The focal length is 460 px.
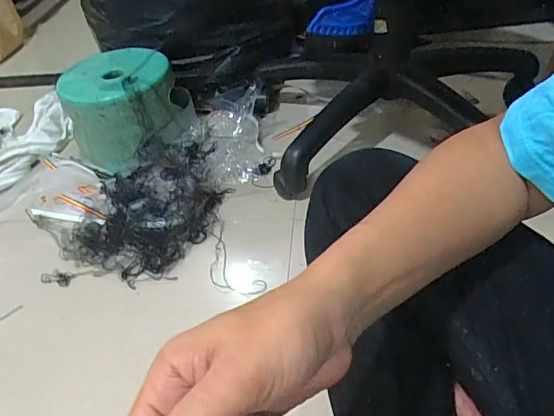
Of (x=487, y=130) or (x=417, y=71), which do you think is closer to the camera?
(x=487, y=130)

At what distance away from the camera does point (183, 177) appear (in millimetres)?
822

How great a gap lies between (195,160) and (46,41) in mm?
902

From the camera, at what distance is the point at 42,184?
881 millimetres

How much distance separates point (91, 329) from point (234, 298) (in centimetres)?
21.4

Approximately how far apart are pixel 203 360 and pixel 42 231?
708 mm

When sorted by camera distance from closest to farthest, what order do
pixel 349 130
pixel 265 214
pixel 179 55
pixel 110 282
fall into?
pixel 110 282 < pixel 265 214 < pixel 349 130 < pixel 179 55

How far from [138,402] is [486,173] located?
11.50 inches

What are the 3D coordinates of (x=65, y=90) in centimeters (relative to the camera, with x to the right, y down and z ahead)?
(-38.9, -21.5, 83.3)

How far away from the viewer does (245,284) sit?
27.97 inches

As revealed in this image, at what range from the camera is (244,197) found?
85.2 cm

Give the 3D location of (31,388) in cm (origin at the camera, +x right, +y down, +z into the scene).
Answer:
(-33.0, 24.2, 60.9)

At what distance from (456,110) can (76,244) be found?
724mm

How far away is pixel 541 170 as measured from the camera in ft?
1.152

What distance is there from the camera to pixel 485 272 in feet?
1.357

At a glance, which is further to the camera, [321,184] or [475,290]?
[321,184]

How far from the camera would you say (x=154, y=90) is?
83.4 centimetres

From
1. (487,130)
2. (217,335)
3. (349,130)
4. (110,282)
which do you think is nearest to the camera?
(217,335)

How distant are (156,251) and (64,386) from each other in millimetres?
237

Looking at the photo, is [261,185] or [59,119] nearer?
[261,185]

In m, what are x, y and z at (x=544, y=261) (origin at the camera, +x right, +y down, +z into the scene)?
(0.251, 0.050, 0.438)

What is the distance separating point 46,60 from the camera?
1424 millimetres

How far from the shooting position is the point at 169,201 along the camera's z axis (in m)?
0.804
